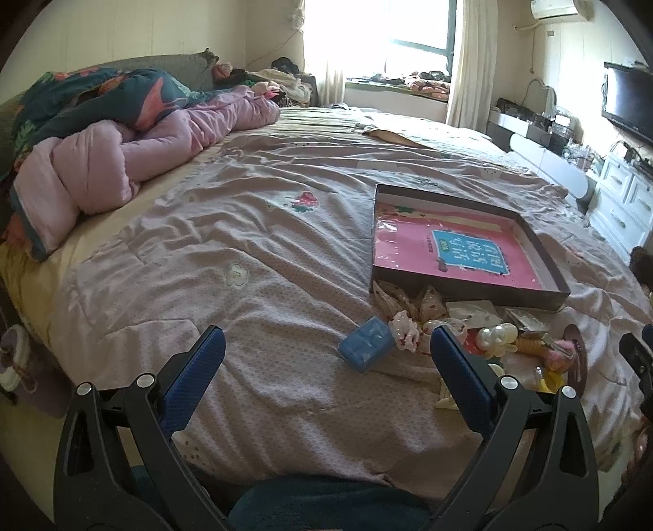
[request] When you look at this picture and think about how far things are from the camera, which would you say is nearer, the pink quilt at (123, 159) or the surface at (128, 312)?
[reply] the surface at (128, 312)
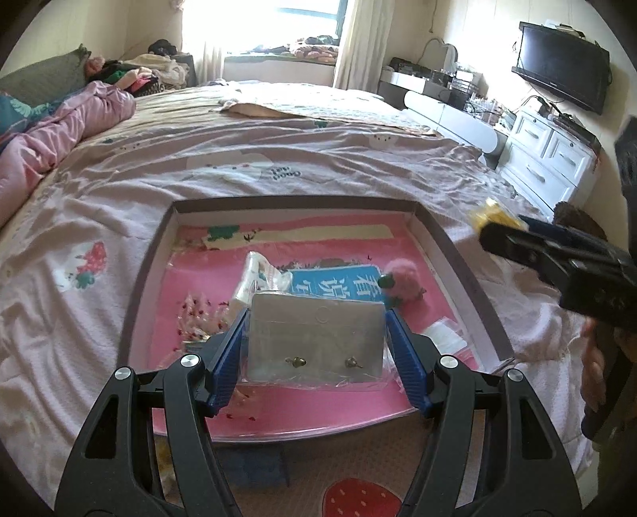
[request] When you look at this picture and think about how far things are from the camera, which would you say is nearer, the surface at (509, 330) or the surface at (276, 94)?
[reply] the surface at (509, 330)
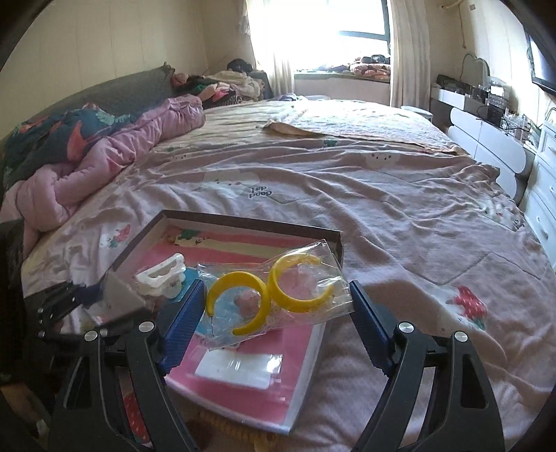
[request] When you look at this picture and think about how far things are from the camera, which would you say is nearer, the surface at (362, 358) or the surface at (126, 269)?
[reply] the surface at (362, 358)
